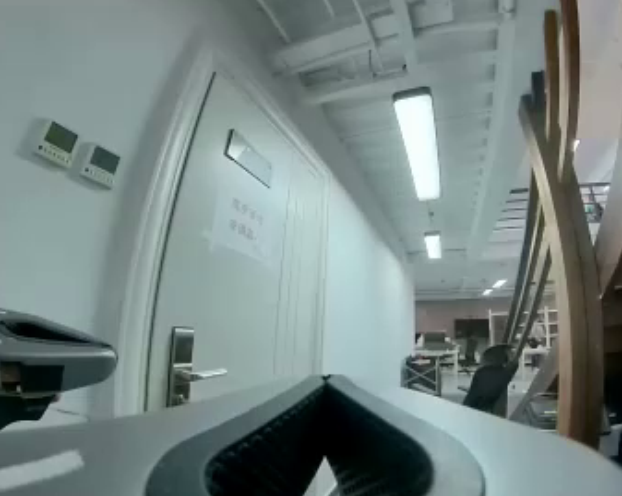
what depth is the point at 277,336 at
A: 112.4 centimetres B: 242.4 centimetres C: 165.1 centimetres
-> A: 112.4 centimetres
Judging from the image, how far is the point at 536,56 from the point at 139,192?
A: 90.6 centimetres B: 161.8 centimetres C: 50.8 centimetres D: 28.5 centimetres
-> B: 161.8 centimetres
closest to cam between the point at 536,56 and the point at 445,353?
A: the point at 536,56 B: the point at 445,353
-> A: the point at 536,56
What's the 3D distance the point at 325,181 to the point at 377,131?
A: 30.4 centimetres B: 65.3 centimetres C: 140.2 centimetres D: 14.2 centimetres
-> B: 65.3 centimetres
How long would a straight line from the point at 554,231 to the point at 277,336 be?
A: 256.8 centimetres B: 126.6 centimetres C: 62.4 centimetres
-> B: 126.6 centimetres
I'm trying to tell which is farther from the camera, the point at 139,192 or the point at 554,231.
A: the point at 554,231 B: the point at 139,192
-> A: the point at 554,231
Along the viewing direction, how far away is the point at 377,131?
A: 190.4 centimetres B: 297.9 centimetres
-> A: 190.4 centimetres
